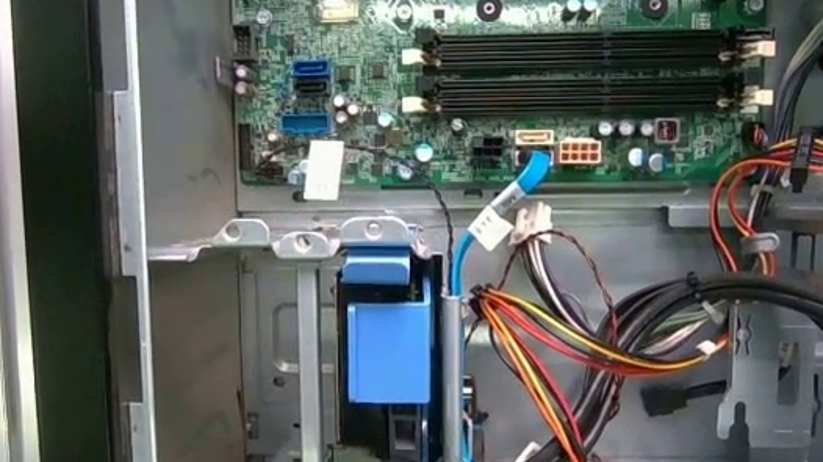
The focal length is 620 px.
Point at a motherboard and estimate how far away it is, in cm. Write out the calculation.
Location: (452, 22)
Opposite edges: (235, 26), (764, 26)
Apparent size = 764 - 235 = 529 px
True size ~ 24.0 cm
Depth = focal length * true size / apparent size = 620 * 24.0 / 529 = 28.1 cm
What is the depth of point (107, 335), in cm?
14.6
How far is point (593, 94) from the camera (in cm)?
28.0
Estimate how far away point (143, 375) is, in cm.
15.3
